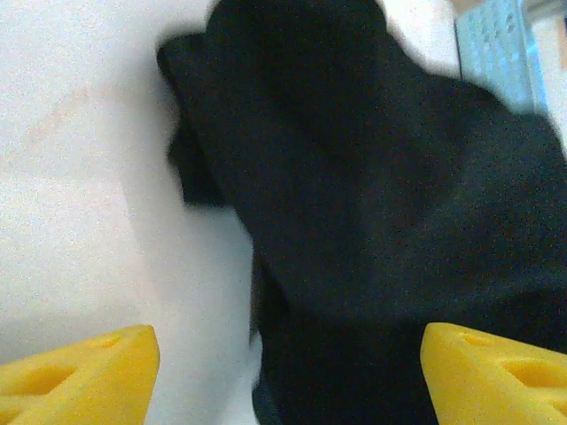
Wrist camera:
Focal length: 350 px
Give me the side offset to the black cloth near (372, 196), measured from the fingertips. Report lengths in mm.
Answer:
right by 27
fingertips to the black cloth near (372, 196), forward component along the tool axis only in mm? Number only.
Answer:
36
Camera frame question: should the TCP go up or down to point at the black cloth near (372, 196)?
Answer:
up
